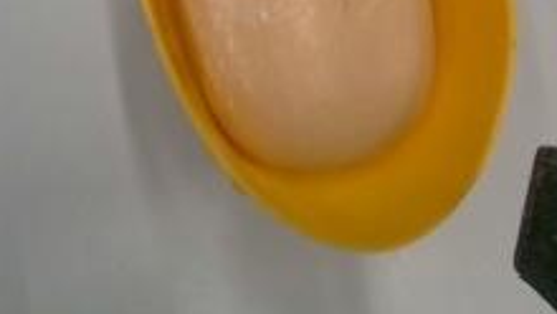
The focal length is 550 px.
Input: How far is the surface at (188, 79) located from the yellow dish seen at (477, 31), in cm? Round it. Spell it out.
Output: six centimetres
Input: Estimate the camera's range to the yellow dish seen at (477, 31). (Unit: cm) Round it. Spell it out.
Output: thirteen centimetres
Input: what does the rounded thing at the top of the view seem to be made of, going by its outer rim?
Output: The rim looks like smooth plastic.
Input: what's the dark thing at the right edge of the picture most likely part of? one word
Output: Gripper
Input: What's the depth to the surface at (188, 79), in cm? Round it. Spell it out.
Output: twelve centimetres
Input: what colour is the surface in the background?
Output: The background surface is light grey.
